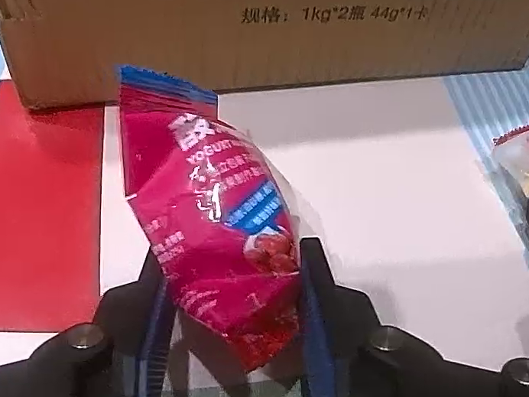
The real-world width of the red snack bag is close to 3.1 cm.
